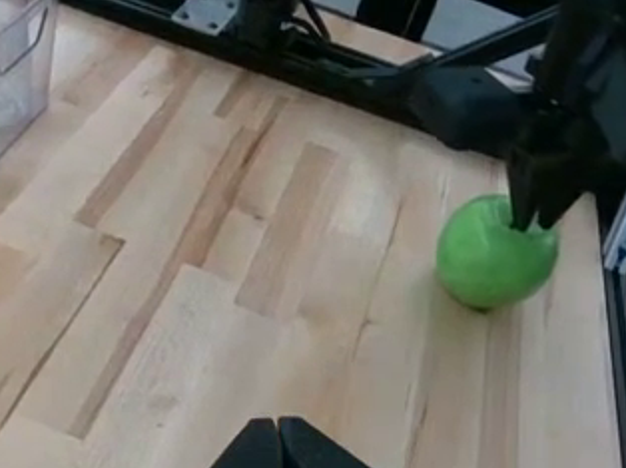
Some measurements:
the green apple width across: 8 centimetres
